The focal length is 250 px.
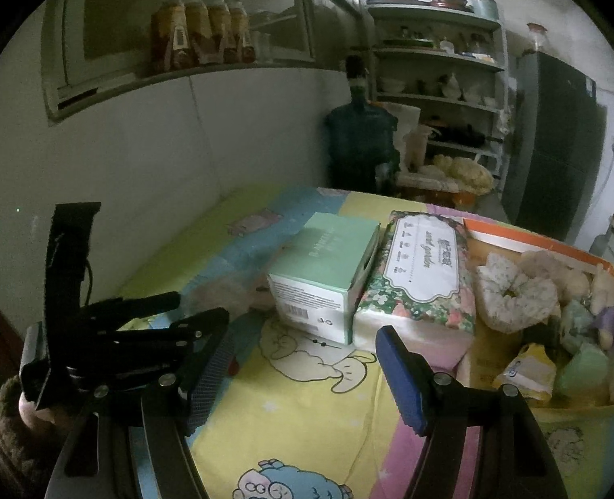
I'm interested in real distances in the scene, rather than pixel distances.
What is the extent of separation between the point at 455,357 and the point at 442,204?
2.820ft

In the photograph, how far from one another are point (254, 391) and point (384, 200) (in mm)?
337

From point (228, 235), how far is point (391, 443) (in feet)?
1.080

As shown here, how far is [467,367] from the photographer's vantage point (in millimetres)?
128

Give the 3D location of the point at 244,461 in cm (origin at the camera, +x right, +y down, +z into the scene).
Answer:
(-4.4, 14.7, 12.3)

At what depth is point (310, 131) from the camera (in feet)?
2.612

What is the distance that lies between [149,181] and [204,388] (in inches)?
14.39

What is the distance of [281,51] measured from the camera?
697 millimetres

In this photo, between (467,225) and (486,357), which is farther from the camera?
(467,225)

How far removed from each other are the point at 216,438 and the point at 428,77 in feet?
7.366

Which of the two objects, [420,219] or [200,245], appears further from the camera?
[200,245]

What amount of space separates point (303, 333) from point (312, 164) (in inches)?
29.79

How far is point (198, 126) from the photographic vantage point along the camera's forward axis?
0.389 metres

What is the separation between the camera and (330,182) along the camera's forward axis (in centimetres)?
102.9

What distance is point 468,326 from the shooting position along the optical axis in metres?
0.130

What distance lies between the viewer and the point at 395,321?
0.485 feet

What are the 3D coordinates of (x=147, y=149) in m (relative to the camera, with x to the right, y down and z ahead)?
(-0.247, -0.159, 0.307)

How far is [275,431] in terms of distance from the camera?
14.1cm

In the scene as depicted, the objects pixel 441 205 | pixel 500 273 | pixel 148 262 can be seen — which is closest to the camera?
pixel 500 273

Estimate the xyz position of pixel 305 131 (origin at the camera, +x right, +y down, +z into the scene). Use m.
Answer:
(-0.004, -0.398, 0.772)

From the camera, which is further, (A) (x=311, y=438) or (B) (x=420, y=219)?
(B) (x=420, y=219)

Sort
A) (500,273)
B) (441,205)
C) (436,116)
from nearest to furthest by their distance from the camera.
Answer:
(500,273) < (441,205) < (436,116)

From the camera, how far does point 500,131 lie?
1269mm
